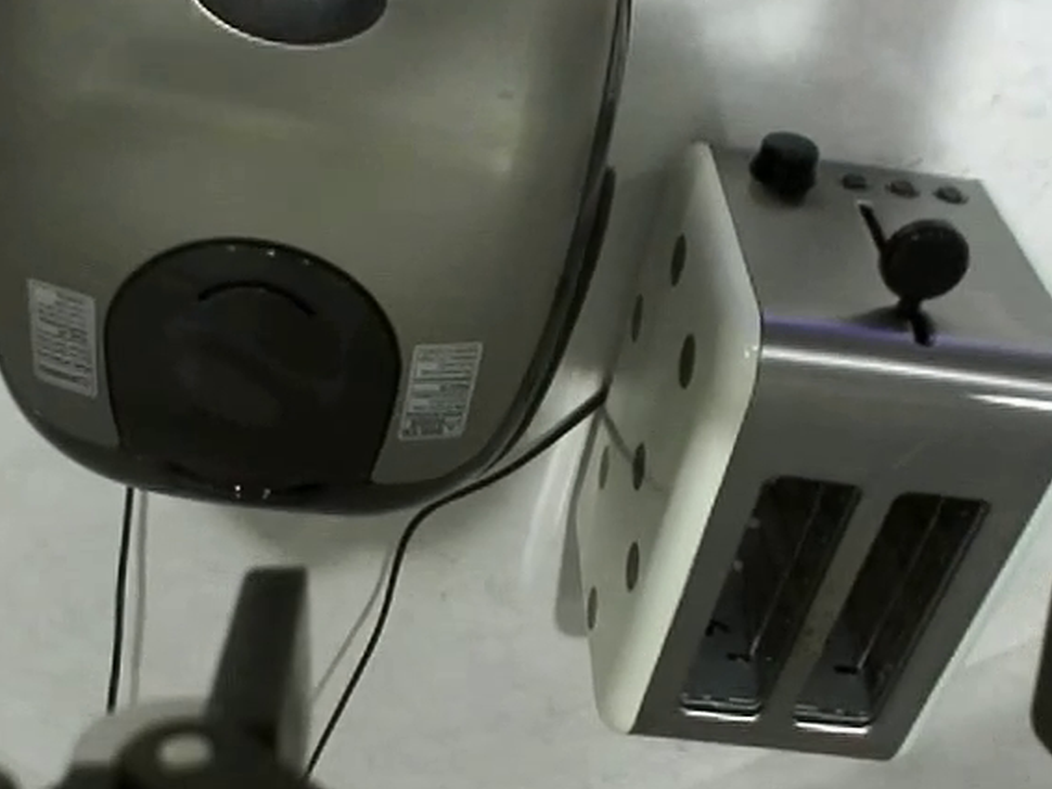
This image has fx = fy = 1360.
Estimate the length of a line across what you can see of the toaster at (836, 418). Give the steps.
Physical span ≈ 27.6 cm
Endpoints: (728, 744), (918, 173)
Span in pixels = sqrt((918 - 728)^2 + (744 - 173)^2) = 602 px
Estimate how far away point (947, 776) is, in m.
0.86
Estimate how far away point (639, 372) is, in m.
0.64
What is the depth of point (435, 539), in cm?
80.6
